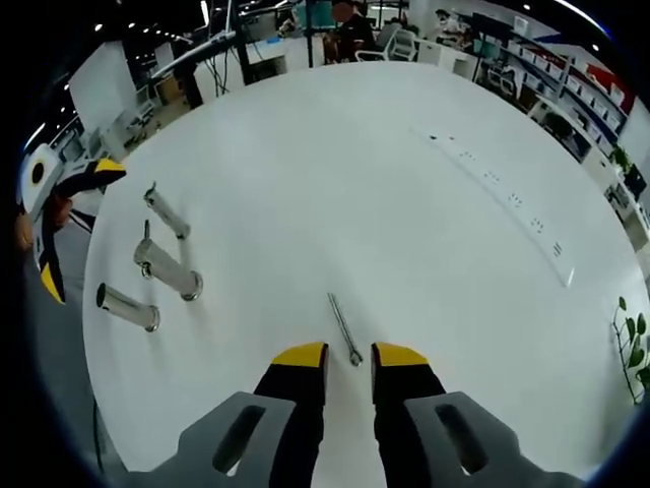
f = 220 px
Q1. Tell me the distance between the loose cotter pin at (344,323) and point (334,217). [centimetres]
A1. Best guess: 9.0 centimetres.

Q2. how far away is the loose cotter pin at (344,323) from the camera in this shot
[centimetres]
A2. Roughly 13.9 centimetres.

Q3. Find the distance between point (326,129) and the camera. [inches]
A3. 10.2 inches, roughly.

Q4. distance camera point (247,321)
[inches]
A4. Estimated at 5.5 inches.

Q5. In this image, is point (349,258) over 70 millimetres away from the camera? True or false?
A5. true

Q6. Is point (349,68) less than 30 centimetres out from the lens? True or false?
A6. false

